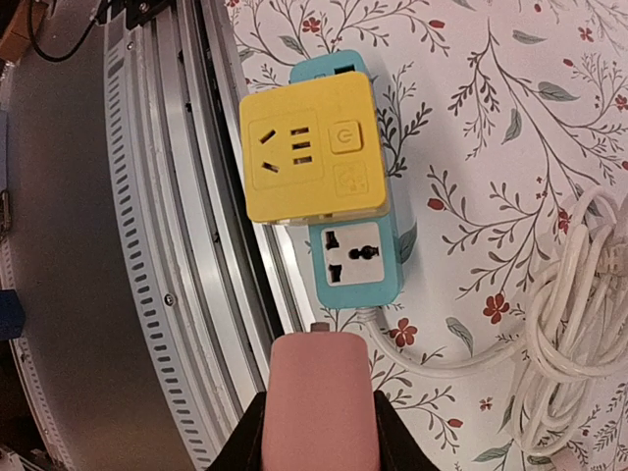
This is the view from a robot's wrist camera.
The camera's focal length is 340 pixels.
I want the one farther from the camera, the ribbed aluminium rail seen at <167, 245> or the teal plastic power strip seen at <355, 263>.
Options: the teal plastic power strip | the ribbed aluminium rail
the ribbed aluminium rail
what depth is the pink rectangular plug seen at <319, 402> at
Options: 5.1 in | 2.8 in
2.8 in
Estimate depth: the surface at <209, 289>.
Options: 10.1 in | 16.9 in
10.1 in
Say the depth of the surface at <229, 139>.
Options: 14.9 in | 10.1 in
10.1 in
